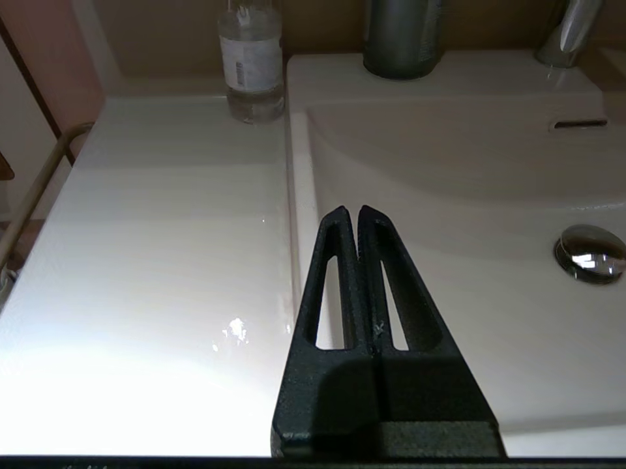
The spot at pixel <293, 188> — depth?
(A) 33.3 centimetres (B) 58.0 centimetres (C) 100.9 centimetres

(A) 33.3 centimetres

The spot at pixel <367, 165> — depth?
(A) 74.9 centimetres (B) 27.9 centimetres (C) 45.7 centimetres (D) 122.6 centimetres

(C) 45.7 centimetres

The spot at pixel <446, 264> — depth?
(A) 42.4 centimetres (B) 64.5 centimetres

(A) 42.4 centimetres

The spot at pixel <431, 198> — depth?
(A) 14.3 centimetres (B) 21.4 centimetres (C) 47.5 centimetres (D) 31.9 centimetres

(C) 47.5 centimetres

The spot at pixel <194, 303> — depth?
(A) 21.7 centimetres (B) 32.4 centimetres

(B) 32.4 centimetres

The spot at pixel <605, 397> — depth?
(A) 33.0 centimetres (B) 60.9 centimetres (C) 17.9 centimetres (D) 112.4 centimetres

(A) 33.0 centimetres

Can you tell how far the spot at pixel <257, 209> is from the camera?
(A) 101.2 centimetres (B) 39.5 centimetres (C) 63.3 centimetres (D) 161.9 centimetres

(B) 39.5 centimetres

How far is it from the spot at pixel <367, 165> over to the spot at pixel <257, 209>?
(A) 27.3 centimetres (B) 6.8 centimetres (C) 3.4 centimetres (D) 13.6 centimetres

(D) 13.6 centimetres

